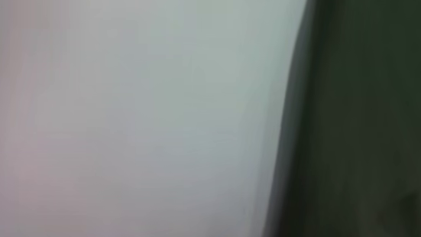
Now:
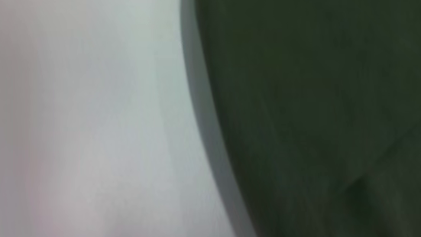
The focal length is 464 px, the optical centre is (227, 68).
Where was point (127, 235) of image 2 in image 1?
[229, 186]
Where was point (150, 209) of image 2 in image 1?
[250, 170]
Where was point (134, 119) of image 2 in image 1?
[254, 87]
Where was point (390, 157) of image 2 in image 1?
out of view
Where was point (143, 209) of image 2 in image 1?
[245, 167]
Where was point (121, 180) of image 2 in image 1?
[234, 136]
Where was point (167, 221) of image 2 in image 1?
[261, 184]
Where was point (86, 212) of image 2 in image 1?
[203, 156]
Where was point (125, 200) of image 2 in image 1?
[234, 155]
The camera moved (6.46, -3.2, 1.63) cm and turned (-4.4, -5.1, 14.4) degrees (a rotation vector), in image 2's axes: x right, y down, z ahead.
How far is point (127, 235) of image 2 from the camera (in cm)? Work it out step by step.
Same point in image 1: (229, 186)
Lens distortion: small
With the camera's turn undone = (229, 186) rotated by (4.4, 5.1, -14.4) degrees = (294, 140)
Shift in x = 294 - 127 = 167 px
Pixels from centre = 294 - 227 = 67 px
Depth = (focal length * move right - pixels from centre * move ahead) / shift = (464 * 6.46 - 67 * 1.63) / 167 = (2997.44 - 109.21) / 167 = 2888.23 / 167 = 17.3 cm
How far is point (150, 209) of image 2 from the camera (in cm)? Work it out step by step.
Same point in image 1: (250, 170)
Lens distortion: small
With the camera's turn undone = (250, 170) rotated by (4.4, 5.1, -14.4) degrees = (311, 120)
Shift in x = 311 - 150 = 161 px
Pixels from centre = 311 - 227 = 84 px
Depth = (focal length * move right - pixels from centre * move ahead) / shift = (464 * 6.46 - 84 * 1.63) / 161 = (2997.44 - 136.92) / 161 = 2860.52 / 161 = 17.8 cm
